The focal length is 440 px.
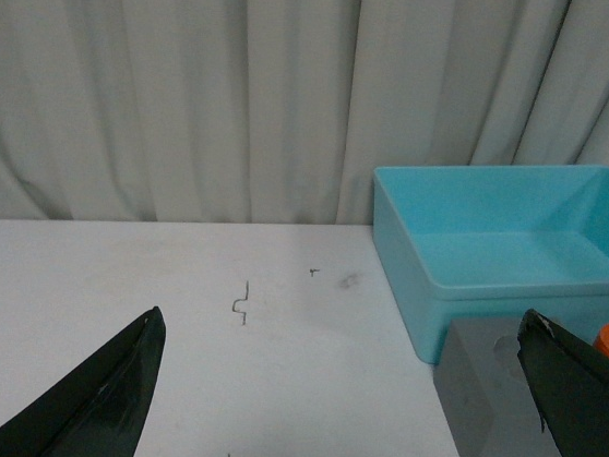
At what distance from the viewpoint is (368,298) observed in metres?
0.49

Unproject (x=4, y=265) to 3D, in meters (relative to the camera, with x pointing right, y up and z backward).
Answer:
(-0.368, -0.046, -0.521)

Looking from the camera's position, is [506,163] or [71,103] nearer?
[71,103]

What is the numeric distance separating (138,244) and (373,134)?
0.33 m

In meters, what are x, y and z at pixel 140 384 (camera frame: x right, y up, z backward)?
(-0.033, -0.031, -0.087)

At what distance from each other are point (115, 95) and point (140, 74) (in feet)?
0.17

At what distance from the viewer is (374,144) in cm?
53.4

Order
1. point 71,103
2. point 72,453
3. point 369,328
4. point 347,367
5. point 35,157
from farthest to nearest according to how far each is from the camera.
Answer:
point 35,157 → point 71,103 → point 369,328 → point 347,367 → point 72,453

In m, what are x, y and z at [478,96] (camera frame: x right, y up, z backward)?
(0.208, 0.158, -0.521)

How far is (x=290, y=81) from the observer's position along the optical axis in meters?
0.49

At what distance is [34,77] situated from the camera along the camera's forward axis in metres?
0.47

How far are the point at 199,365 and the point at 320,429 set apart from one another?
0.414 ft

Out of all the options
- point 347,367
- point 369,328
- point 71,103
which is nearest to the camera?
point 347,367

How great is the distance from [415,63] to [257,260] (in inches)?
11.48

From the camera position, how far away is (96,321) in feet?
1.47

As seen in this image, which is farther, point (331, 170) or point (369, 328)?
point (331, 170)

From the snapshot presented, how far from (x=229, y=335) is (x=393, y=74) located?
32.9cm

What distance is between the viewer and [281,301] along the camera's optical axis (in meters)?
0.48

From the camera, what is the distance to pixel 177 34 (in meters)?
0.45

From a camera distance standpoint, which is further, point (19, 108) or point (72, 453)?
point (19, 108)

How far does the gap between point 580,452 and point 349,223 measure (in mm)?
532

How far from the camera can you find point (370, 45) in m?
0.46

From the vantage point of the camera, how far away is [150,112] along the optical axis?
50.3 cm
